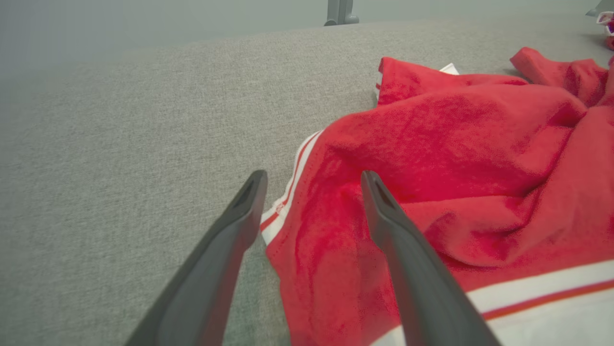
[request] Give an estimate of the distance between pixel (382, 296) and the garment seen at (455, 144).
[reply] Roughly 8.1 cm.
[request] Work out how much farther pixel (352, 53) lies from the camera than pixel (272, 296) does.
[reply] Roughly 13.1 cm.
[request] Next: the garment seen at (455, 144) or pixel (407, 270), which is closer to the camera?
[reply] Pixel (407, 270).
[request] From where this photo was taken, how far away is pixel (498, 34)?
[reply] Roughly 28.9 cm.
[request] Assess if pixel (168, 23) is at a larger distance from the camera than pixel (382, 296). True or false?
[reply] True.
[request] What's the straight distance from pixel (77, 52) over to pixel (407, 270)?
[reply] Roughly 73.0 cm.
